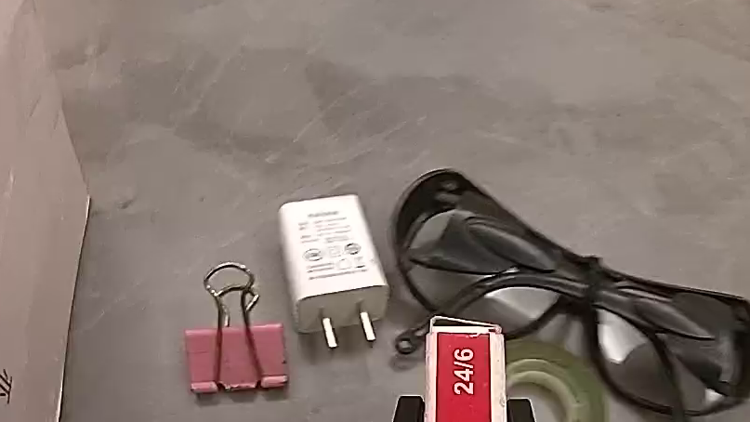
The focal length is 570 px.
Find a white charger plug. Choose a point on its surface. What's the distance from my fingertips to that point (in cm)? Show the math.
Where the fingertips would meet: pixel (460, 415), depth ~ 13.1 cm
White charger plug: pixel (333, 262), depth ~ 18.4 cm
Forward = object depth - fingertip depth = 18.4 - 13.1 = 5.3 cm
Right of the fingertips ~ -4.2 cm
Down from the fingertips ~ -3.6 cm
Straight-line distance = sqrt(forward**2 + right**2 + down**2) = sqrt(5.3**2 + (-4.2)**2 + (-3.6)**2) = 7.7 cm
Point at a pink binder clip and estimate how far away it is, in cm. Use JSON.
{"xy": [237, 358], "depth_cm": 16.9}
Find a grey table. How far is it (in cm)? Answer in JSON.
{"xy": [556, 102], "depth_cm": 30.4}
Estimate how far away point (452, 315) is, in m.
0.20
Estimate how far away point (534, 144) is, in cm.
27.8
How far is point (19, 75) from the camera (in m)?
0.12
